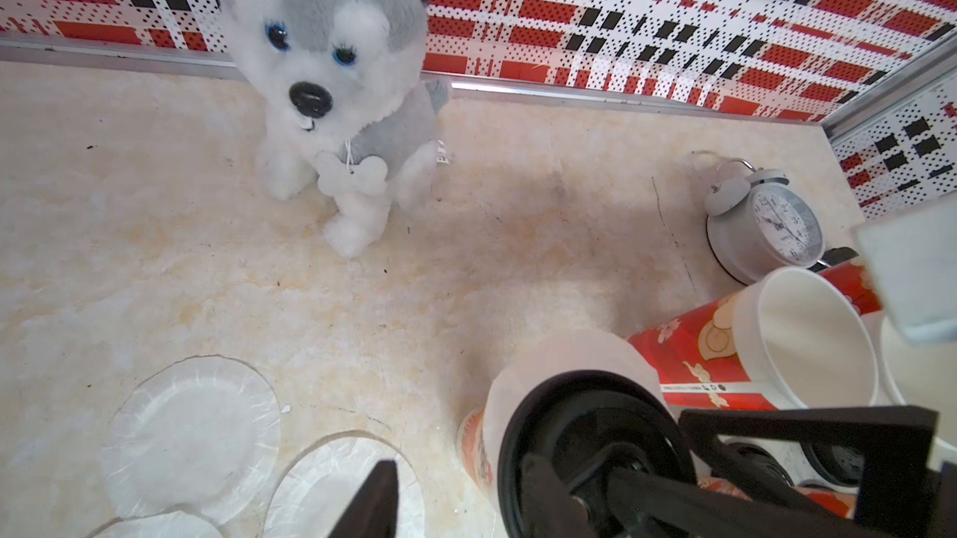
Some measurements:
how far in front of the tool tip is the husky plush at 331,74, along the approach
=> 15.7 cm
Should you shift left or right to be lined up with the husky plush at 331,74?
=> Left
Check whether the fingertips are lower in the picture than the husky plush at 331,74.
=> Yes
